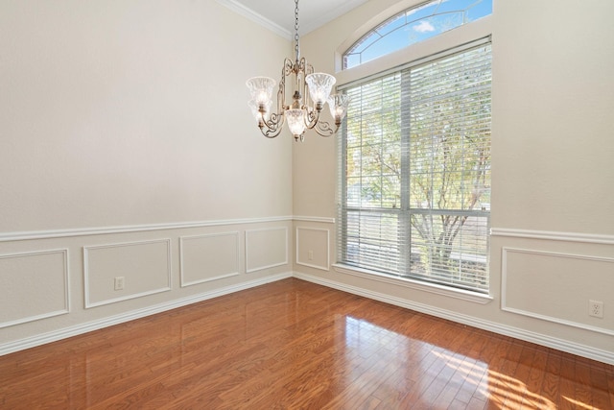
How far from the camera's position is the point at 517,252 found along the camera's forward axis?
2520mm

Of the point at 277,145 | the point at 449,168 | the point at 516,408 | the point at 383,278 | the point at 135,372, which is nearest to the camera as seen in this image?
the point at 516,408

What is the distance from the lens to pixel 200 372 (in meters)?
2.09

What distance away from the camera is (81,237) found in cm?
264

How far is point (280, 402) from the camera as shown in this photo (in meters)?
1.77

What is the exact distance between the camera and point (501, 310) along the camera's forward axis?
8.55 feet

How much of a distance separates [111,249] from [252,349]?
65.5 inches

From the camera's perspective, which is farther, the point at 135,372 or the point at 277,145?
the point at 277,145

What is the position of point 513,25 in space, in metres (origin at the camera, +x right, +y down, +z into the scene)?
(1.75, -1.52, 2.50)

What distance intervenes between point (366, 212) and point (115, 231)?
2.71 meters

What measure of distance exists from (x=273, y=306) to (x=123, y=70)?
2826 mm

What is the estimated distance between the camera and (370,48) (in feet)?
11.9

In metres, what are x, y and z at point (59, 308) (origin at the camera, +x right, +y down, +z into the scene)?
(-2.13, 0.89, 2.54)

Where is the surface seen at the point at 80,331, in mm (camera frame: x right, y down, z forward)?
(-2028, 1132, 2641)

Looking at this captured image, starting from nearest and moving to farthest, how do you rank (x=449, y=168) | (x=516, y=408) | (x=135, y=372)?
(x=516, y=408) → (x=135, y=372) → (x=449, y=168)

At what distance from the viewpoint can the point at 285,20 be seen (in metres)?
3.96

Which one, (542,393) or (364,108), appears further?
(364,108)

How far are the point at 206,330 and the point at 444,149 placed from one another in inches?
113

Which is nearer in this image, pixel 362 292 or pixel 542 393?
pixel 542 393

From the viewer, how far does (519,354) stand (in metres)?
2.29

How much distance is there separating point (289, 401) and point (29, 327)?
7.41 feet

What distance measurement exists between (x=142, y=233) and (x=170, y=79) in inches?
65.0

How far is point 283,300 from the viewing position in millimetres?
3496
